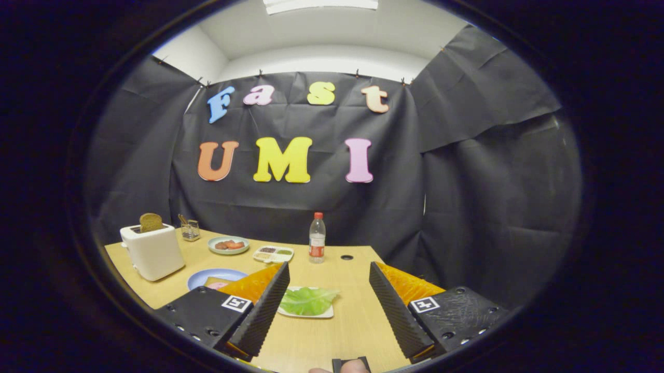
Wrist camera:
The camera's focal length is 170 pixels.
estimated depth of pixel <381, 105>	105.0 cm.
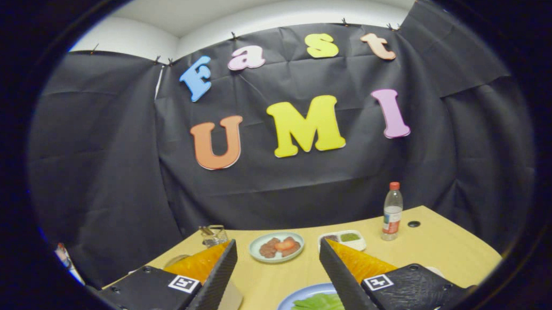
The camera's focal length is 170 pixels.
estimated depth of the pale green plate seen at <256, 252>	51.1 cm.
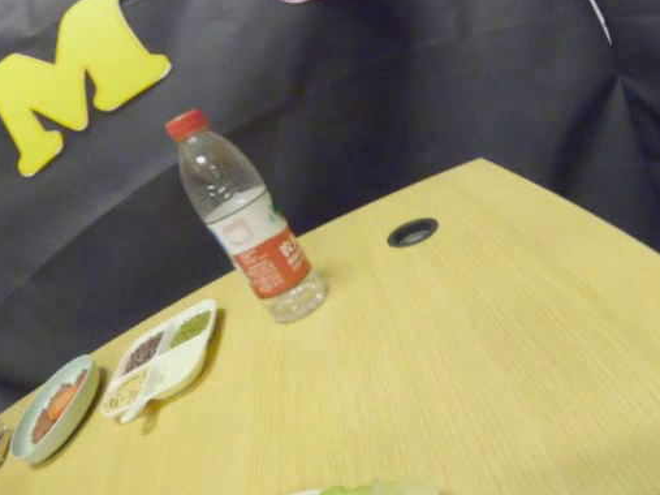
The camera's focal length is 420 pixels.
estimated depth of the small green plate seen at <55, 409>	45.8 cm.
